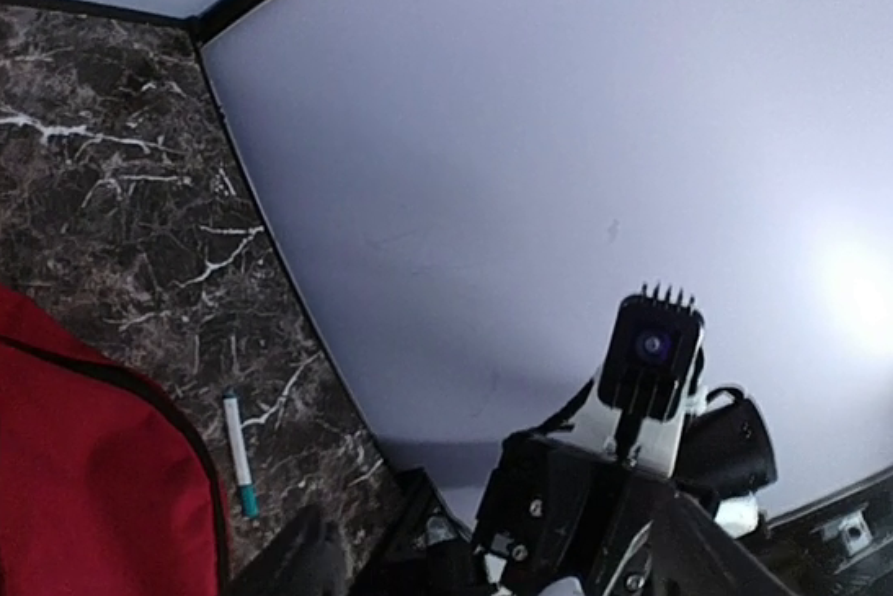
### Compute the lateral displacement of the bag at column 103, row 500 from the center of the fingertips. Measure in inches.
10.5 left

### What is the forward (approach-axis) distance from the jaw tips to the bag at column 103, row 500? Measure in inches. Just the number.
5.0

